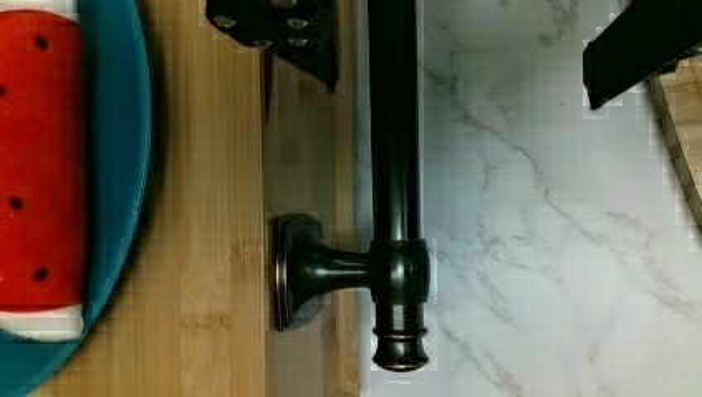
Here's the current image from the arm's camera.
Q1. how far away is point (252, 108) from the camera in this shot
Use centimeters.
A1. 20

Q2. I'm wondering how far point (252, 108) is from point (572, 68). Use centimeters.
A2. 19

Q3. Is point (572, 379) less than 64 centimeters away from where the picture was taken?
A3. yes

